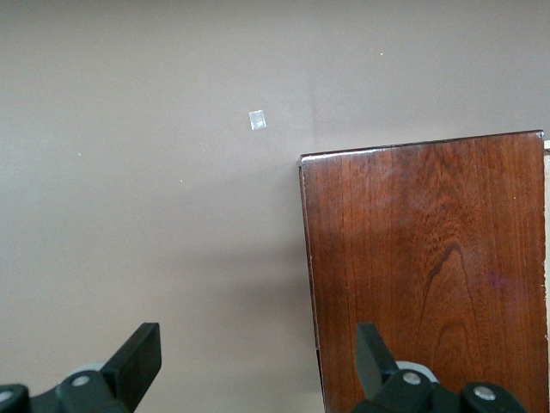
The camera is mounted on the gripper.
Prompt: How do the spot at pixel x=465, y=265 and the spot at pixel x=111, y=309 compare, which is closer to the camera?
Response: I'd say the spot at pixel x=465, y=265.

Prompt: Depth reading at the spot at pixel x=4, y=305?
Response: Roughly 60.5 centimeters.

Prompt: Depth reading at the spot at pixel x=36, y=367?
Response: Maybe 61.6 centimeters.

